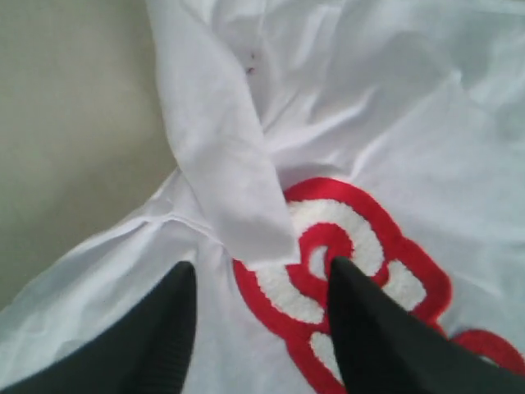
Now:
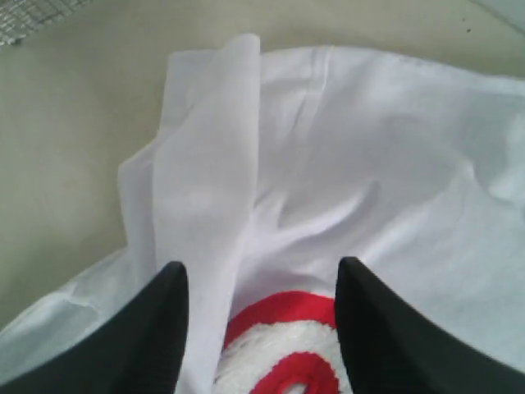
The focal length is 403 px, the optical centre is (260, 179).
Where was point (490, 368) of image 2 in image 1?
on the gripper
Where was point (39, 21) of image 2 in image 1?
out of view
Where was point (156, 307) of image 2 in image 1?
on the gripper
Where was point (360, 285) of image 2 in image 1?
on the gripper
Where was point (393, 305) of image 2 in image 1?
on the gripper
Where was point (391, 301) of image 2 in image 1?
on the gripper
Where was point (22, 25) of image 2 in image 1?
out of view
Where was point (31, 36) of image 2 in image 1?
out of view
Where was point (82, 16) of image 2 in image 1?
out of view
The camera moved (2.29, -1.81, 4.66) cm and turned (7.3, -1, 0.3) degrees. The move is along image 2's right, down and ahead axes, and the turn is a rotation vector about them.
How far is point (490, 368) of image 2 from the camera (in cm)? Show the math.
Match in image 1: it moves with the camera, so can't triangulate
Depth by eye ~ 6.5 cm
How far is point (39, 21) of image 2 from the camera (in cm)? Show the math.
Match in image 1: out of view, so can't triangulate
Depth by eye ~ 24.6 cm
